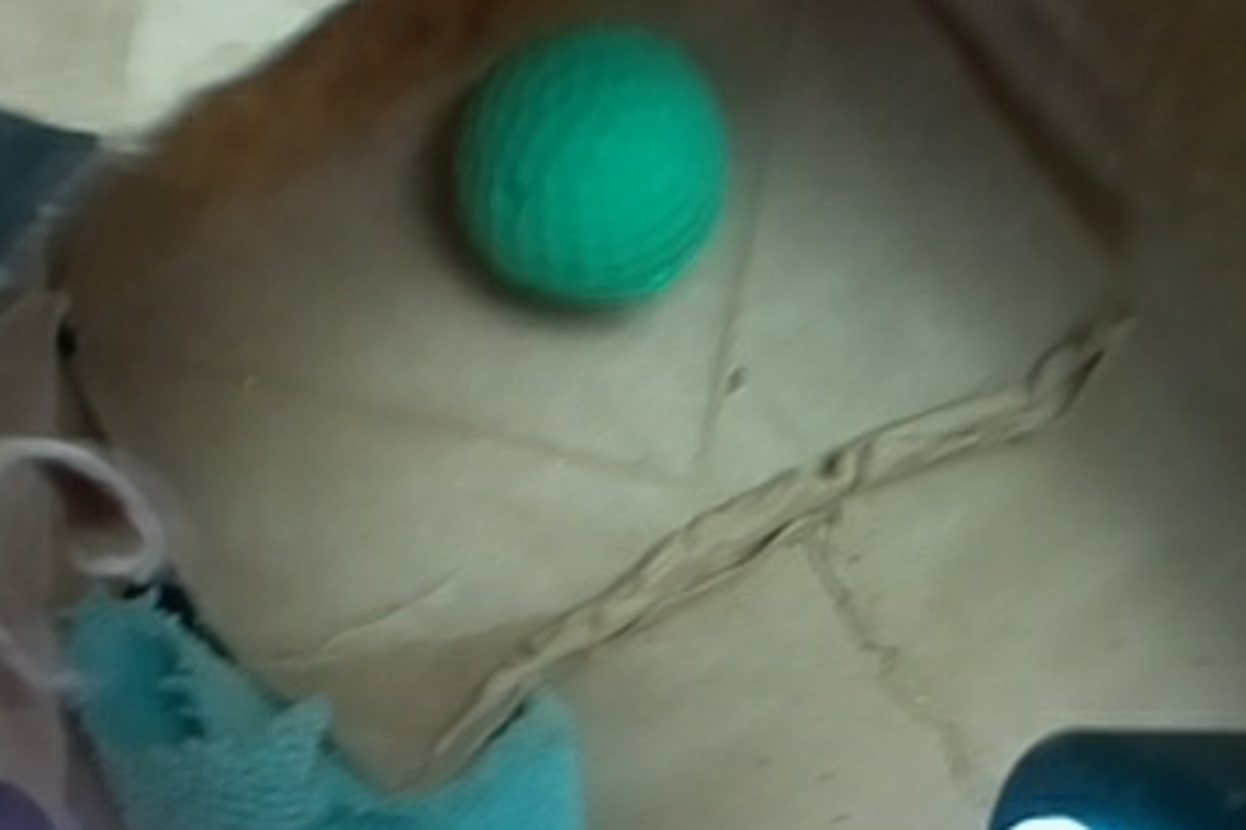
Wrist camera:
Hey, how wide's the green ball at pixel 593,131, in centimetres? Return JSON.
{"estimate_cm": 3.9}
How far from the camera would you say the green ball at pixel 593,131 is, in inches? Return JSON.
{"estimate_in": 6.5}
